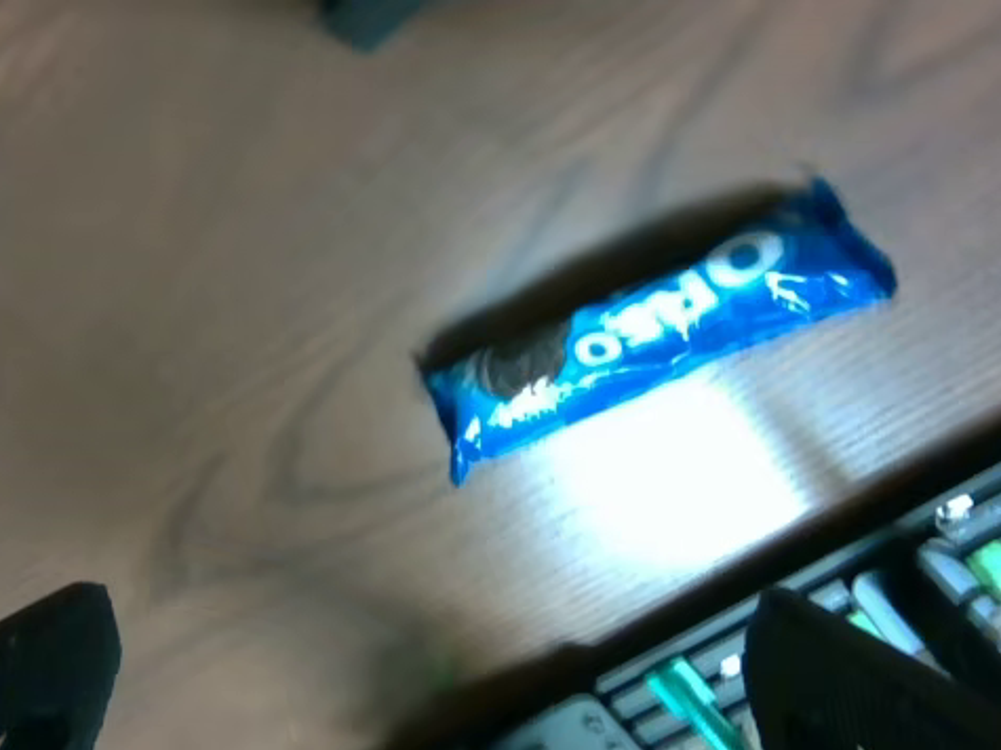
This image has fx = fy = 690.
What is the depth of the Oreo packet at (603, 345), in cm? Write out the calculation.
Physical size ≈ 17.1 cm
Endpoints: (441, 416), (860, 235)
Size in pixels = √((860 − 441)² + (416 − 235)²) = 456 px
Depth = focal length × physical size ÷ size in pixels = 690 × 17.1 ÷ 456 = 25.9 cm
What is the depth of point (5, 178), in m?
0.311
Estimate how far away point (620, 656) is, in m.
0.357
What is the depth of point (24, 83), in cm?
29.6
